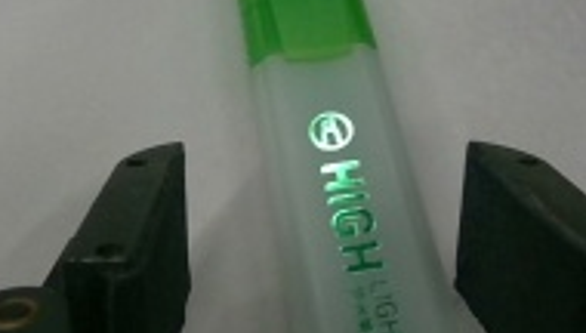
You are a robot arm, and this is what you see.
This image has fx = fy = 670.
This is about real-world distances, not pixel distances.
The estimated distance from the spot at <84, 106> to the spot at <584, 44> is 10.8 cm.
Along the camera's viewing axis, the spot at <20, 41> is 14.1 cm out.
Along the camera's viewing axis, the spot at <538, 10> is 15.1 cm out.
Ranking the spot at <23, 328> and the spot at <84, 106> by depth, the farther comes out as the spot at <84, 106>.
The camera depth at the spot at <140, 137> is 13.3 cm.
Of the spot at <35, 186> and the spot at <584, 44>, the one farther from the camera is the spot at <584, 44>.
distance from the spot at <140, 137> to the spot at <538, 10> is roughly 9.2 cm
